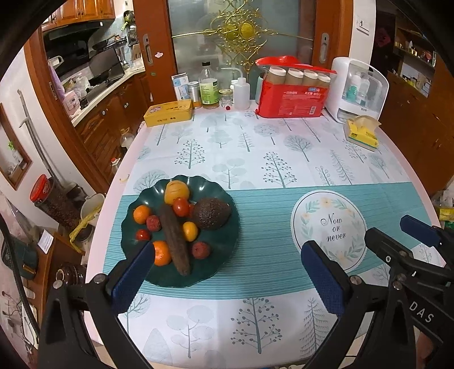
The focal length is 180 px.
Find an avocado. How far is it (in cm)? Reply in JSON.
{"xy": [212, 213], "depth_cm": 29.2}
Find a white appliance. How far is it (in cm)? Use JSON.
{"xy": [342, 105], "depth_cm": 50.4}
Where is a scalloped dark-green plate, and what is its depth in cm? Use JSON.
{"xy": [223, 238], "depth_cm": 30.6}
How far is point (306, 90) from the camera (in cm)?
47.9
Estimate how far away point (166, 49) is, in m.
0.490
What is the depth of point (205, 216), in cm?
29.1
